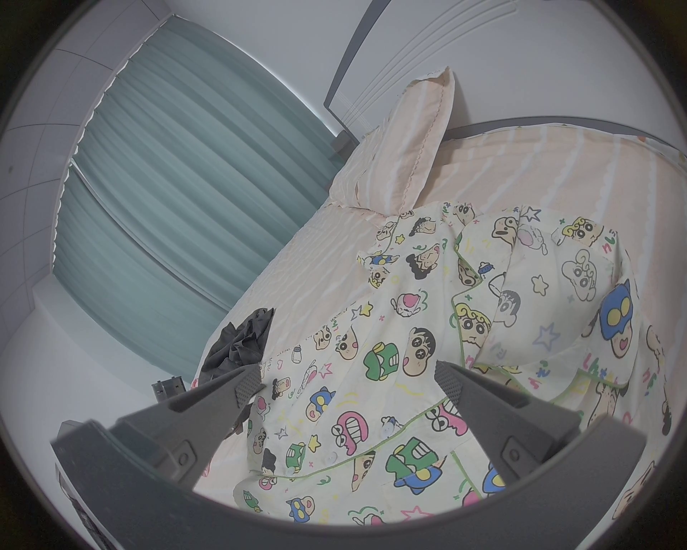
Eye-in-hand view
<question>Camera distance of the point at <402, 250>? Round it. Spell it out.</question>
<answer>Twelve inches.</answer>
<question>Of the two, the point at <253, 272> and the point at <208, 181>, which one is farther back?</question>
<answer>The point at <253, 272>.</answer>
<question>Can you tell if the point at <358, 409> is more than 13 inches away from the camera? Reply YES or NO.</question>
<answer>NO.</answer>
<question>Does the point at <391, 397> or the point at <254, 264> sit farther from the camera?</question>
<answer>The point at <254, 264>.</answer>
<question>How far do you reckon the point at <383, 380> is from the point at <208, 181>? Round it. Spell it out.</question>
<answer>Sixty-five inches.</answer>
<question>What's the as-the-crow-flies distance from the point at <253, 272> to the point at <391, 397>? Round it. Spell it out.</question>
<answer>Sixty-two inches.</answer>
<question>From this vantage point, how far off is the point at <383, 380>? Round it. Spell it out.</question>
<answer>Eight inches.</answer>
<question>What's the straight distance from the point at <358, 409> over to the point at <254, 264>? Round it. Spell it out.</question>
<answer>Sixty inches.</answer>
